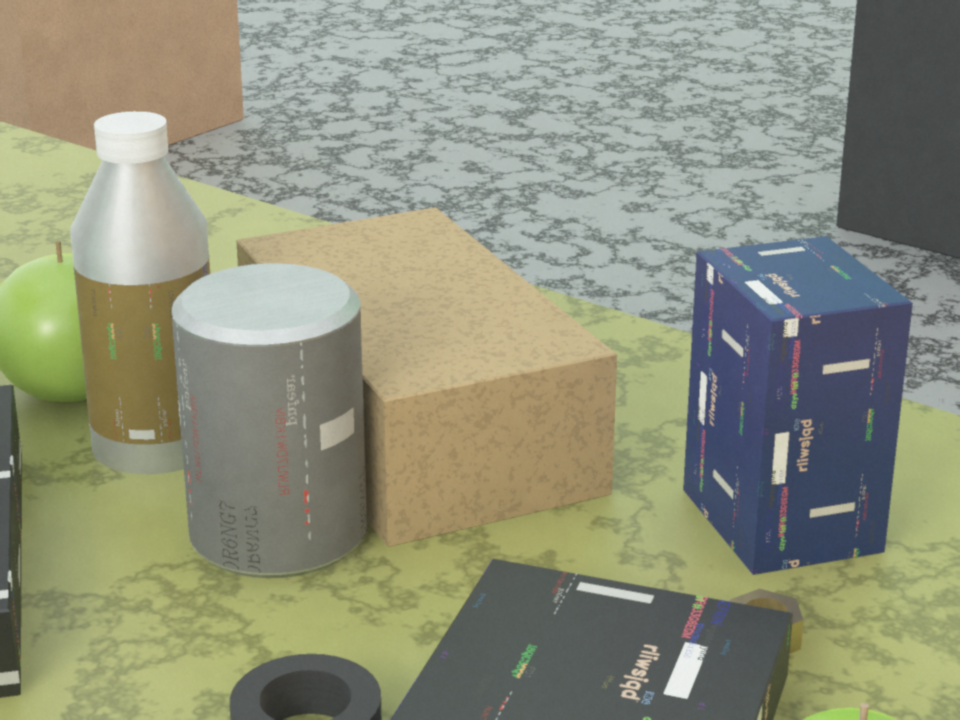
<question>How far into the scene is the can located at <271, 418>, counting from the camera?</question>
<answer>70.8 centimeters</answer>
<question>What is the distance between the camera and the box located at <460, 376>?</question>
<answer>75.5 centimeters</answer>
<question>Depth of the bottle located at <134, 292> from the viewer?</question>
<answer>78.3 centimeters</answer>
